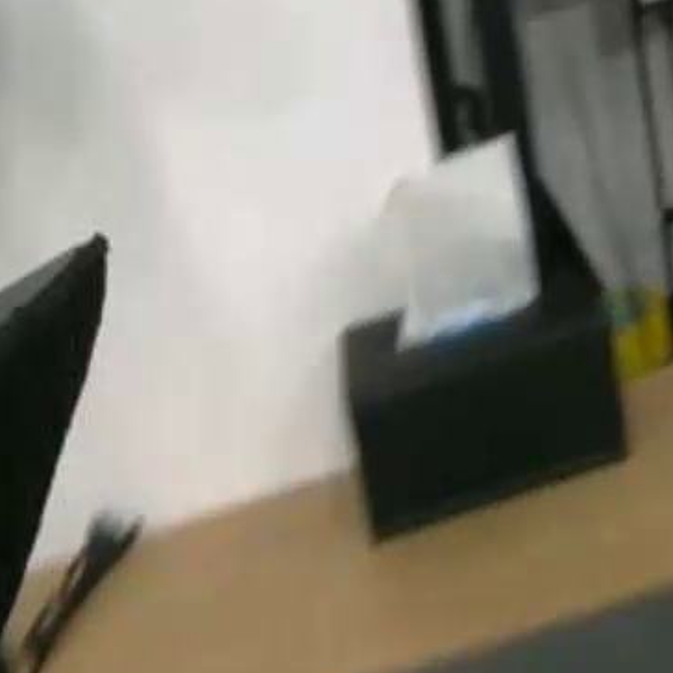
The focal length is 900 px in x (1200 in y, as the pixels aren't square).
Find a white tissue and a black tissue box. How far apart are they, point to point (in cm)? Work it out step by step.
White tissue: at (463, 224), depth ≈ 67.7 cm
Black tissue box: at (500, 409), depth ≈ 65.8 cm
Gap in the image plane ≈ 10.6 cm
Depth gap = 67.7 − 65.8 = 1.9 cm
Total distance = √(gap in the image plane² + depth gap²) = √(10.6² + 1.9²) = 10.8 cm
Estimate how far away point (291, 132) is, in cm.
73.8
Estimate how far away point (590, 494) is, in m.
0.65
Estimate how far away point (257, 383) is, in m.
0.78
